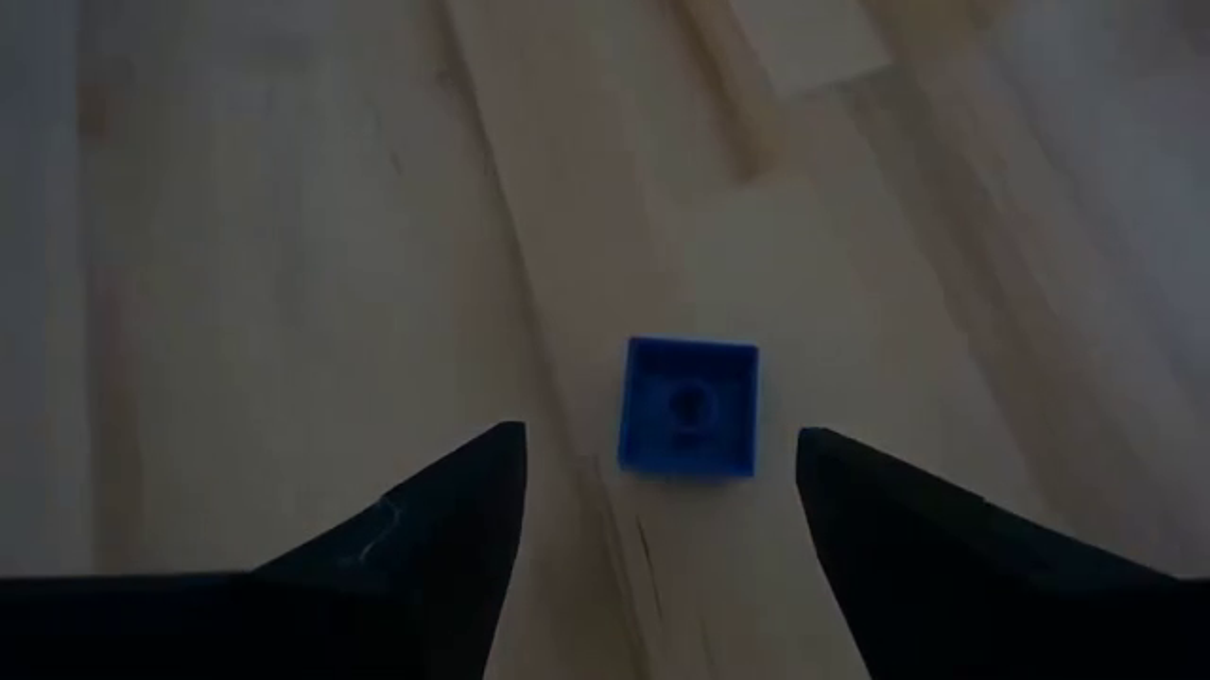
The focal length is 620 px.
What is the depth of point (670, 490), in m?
0.164
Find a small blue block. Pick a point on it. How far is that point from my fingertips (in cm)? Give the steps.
Where the fingertips would meet: at (670, 447), depth ≈ 10.9 cm
Small blue block: at (691, 378), depth ≈ 15.6 cm
Forward = object depth - fingertip depth = 15.6 - 10.9 = 4.7 cm
Right of the fingertips ≈ 1.0 cm
Down from the fingertips ≈ -0.9 cm
Total distance = √(forward² + right² + down²) = √(4.7² + 1.0² + (-0.9)²) = 4.9 cm
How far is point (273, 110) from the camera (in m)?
0.211
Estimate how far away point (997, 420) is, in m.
0.164
